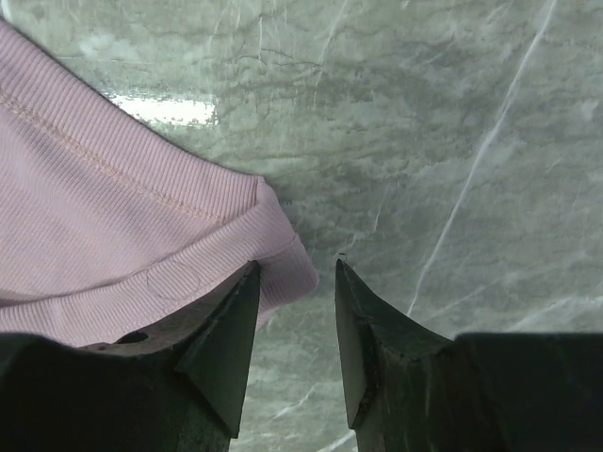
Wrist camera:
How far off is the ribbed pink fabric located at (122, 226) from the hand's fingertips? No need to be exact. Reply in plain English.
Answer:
The ribbed pink fabric located at (122, 226) is 7 cm away.
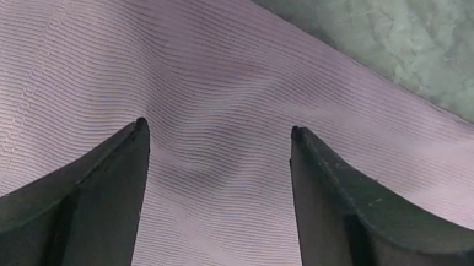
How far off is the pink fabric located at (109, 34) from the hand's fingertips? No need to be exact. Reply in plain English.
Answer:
The pink fabric located at (109, 34) is 4 cm away.
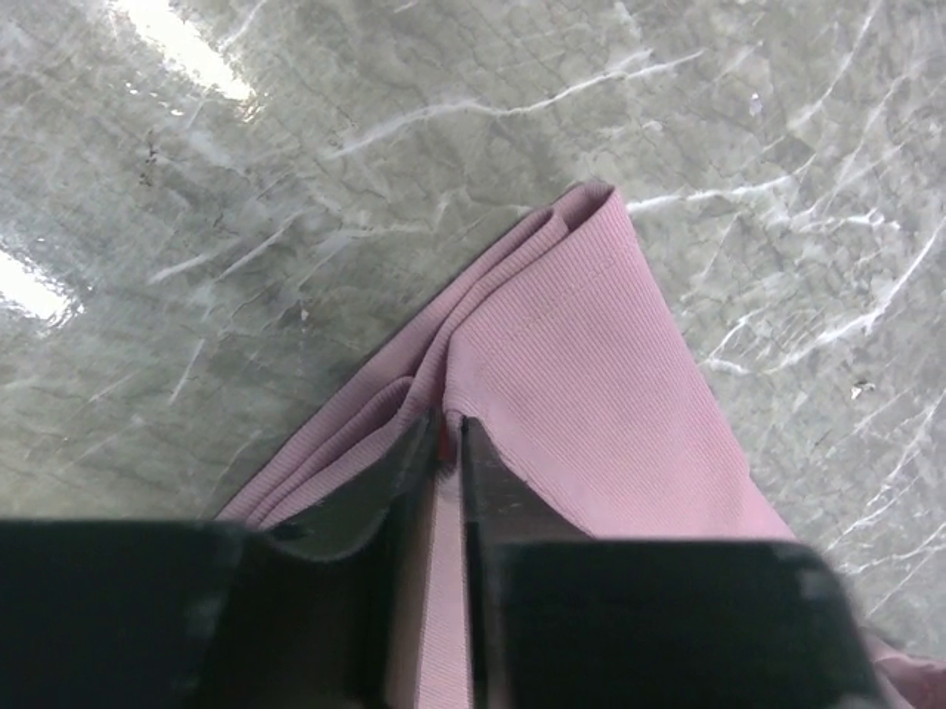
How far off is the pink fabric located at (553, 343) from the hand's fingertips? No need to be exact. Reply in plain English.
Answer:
The pink fabric located at (553, 343) is 7 cm away.
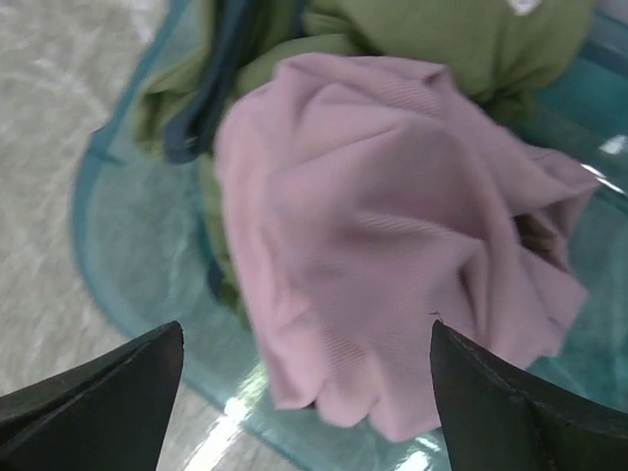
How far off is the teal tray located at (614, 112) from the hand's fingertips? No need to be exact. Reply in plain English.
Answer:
The teal tray located at (614, 112) is 21 cm away.
